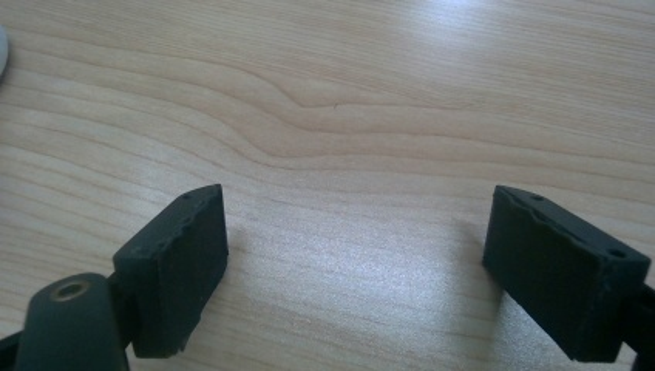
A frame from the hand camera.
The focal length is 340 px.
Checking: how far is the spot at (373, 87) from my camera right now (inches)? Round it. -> Approximately 5 in.
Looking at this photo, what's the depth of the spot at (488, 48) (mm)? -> Approximately 147 mm.
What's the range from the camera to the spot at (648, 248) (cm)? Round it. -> Approximately 10 cm.
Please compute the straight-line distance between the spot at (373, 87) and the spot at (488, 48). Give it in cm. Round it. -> Approximately 6 cm.
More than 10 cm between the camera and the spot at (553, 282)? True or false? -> False.
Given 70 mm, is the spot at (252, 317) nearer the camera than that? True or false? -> False.
